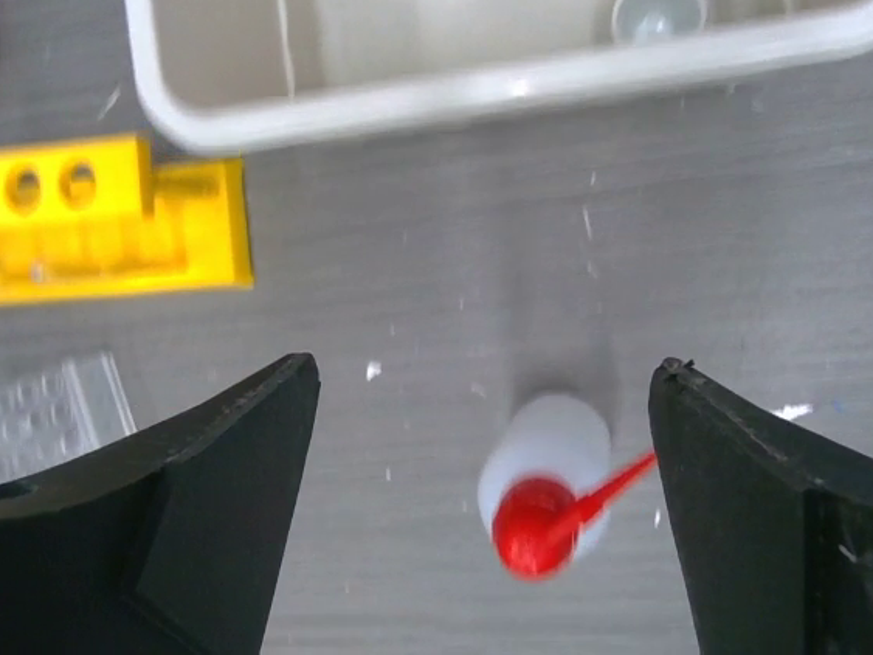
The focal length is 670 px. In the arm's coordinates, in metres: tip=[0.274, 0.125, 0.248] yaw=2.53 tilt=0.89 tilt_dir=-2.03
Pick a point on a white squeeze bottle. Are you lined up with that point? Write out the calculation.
White squeeze bottle: at (546, 492)
Where the gripper would land if lowered straight down: (561, 322)
Error right in the picture ≈ 0.003 m
Error up in the picture ≈ -0.059 m
Picture right, in the arm's axes = (cos(yaw), sin(yaw)) = (cos(2.53), sin(2.53)) = (-0.819, 0.574)
Picture up, in the arm's axes = (-sin(yaw), cos(yaw)) = (-0.574, -0.819)
Move = error right × picture right + error up × picture up = 0.003 × (-0.819, 0.574) + (-0.059) × (-0.574, -0.819) = (0.031, 0.050) m
New position = tip + move = (0.274, 0.125) + (0.031, 0.050) = (0.305, 0.175) m
Length of the move = √(0.031² + 0.050²) = 0.059 m
Lined up (within 0.02 m)? 0.059 ≥ 0.02, so no
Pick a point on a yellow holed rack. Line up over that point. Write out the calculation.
Yellow holed rack: at (36, 224)
Where the gripper would land if lowered straight down: (561, 322)
Error right in the picture ≈ -0.256 m
Error up in the picture ≈ 0.051 m
Picture right, in the arm's axes = (cos(yaw), sin(yaw)) = (cos(2.53), sin(2.53)) = (-0.819, 0.574)
Picture up, in the arm's axes = (-sin(yaw), cos(yaw)) = (-0.574, -0.819)
Move = error right × picture right + error up × picture up = -0.256 × (-0.819, 0.574) + 0.051 × (-0.574, -0.819) = (0.180, -0.189) m
New position = tip + move = (0.274, 0.125) + (0.180, -0.189) = (0.454, -0.064) m
Length of the move = √(0.180² + (-0.189)²) = 0.261 m
Already lined up (within 0.02 m)? 0.261 ≥ 0.02, so no
